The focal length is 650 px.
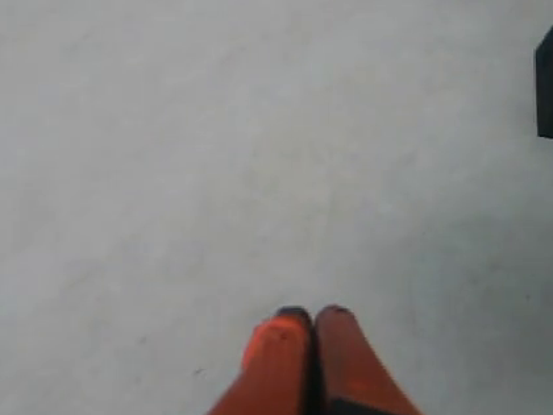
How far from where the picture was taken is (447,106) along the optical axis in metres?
0.314

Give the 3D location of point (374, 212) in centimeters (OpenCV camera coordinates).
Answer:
(4.4, 0.2, 28.7)

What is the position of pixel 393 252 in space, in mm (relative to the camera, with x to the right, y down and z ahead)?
(51, 19, 279)

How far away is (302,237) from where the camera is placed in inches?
11.02

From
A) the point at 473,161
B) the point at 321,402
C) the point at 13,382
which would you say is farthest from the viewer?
the point at 473,161

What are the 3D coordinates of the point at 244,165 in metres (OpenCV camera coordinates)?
(-0.015, -0.019, 0.293)

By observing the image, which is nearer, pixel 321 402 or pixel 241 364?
pixel 321 402

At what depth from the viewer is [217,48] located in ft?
1.053

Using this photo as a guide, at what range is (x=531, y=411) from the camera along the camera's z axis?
256 mm

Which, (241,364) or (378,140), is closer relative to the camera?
(241,364)

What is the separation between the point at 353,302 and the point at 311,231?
3.6 cm

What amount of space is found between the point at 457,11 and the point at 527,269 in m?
0.146

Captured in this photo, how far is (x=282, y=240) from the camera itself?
27.9 cm

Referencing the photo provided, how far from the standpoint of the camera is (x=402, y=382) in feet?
0.843

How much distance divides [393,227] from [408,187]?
0.022 metres

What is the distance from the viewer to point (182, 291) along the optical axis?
0.266 meters

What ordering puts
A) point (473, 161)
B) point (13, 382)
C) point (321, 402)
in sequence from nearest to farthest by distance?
point (321, 402), point (13, 382), point (473, 161)

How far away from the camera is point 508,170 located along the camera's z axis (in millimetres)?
301

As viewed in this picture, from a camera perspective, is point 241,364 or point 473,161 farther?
point 473,161

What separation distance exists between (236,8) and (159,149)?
92 mm

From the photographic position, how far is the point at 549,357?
0.265m

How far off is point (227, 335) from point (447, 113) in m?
0.150

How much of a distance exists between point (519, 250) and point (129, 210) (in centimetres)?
17.1
